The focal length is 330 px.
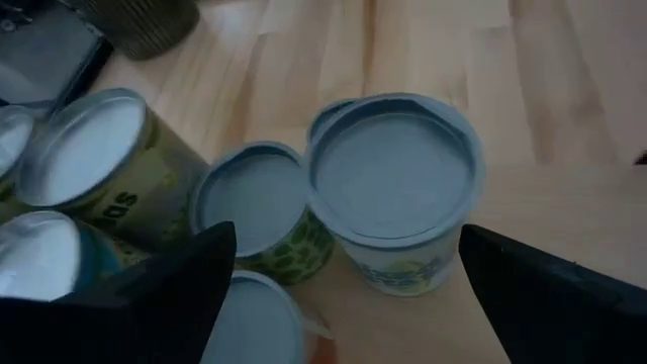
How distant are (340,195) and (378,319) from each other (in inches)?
3.45

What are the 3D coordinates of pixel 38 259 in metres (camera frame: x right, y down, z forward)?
(-0.114, 0.029, 0.128)

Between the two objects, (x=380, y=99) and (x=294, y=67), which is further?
(x=294, y=67)

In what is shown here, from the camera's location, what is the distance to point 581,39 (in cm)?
28.0

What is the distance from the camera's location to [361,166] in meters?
0.133

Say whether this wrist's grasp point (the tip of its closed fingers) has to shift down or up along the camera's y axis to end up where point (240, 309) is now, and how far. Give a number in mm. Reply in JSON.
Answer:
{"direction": "down", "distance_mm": 35}

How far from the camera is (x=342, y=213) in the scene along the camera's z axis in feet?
0.404

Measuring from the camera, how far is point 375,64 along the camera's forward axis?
0.335 metres

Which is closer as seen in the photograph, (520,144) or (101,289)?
(101,289)

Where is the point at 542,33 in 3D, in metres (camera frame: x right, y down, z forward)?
(0.196, -0.138, 0.294)

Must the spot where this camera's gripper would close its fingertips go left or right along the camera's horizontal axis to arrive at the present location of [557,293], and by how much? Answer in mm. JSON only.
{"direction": "right", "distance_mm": 39}

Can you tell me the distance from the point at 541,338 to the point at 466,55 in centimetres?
29.4

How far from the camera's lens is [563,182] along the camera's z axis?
0.185m

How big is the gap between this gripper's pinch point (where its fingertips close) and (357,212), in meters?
0.015

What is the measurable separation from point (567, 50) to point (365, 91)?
0.176 m

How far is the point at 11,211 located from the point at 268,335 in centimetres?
14.9

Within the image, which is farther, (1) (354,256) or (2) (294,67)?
(2) (294,67)

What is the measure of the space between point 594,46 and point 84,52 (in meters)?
0.632

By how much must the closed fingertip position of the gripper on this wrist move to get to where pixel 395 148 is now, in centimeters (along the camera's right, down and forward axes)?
(1.8, -3.4, 2.3)

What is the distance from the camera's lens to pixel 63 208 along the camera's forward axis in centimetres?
13.8

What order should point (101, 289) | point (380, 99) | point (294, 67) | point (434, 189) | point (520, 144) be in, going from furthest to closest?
1. point (294, 67)
2. point (520, 144)
3. point (380, 99)
4. point (434, 189)
5. point (101, 289)

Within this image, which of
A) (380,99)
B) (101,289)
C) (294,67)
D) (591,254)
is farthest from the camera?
(294,67)

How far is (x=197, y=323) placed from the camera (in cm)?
8.0

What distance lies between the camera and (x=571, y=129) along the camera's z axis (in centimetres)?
24.4

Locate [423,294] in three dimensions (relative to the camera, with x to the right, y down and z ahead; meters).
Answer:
(0.052, 0.059, 0.176)

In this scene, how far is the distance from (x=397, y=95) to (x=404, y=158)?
28mm

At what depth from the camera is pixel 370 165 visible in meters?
0.132
